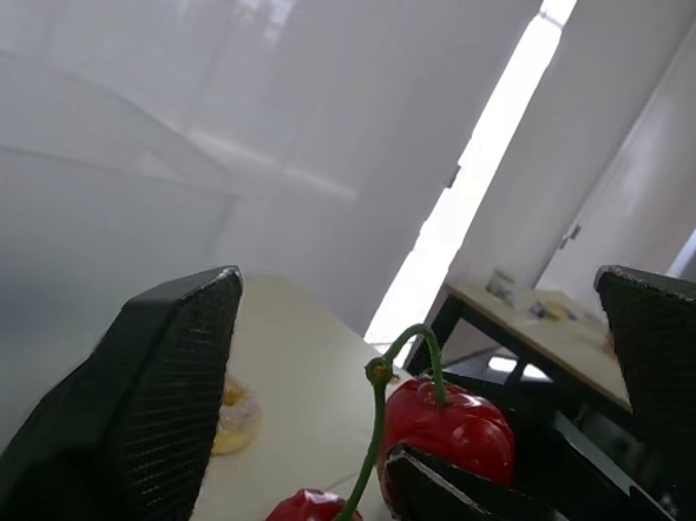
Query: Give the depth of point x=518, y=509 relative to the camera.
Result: Approximately 0.102 m.
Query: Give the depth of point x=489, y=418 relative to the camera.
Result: Approximately 0.117 m.
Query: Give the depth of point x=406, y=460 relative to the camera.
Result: Approximately 0.109 m.
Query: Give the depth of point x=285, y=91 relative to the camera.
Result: Approximately 0.894 m.
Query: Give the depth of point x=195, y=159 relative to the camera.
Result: Approximately 0.429 m.
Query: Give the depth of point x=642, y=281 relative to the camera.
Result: Approximately 0.084 m.
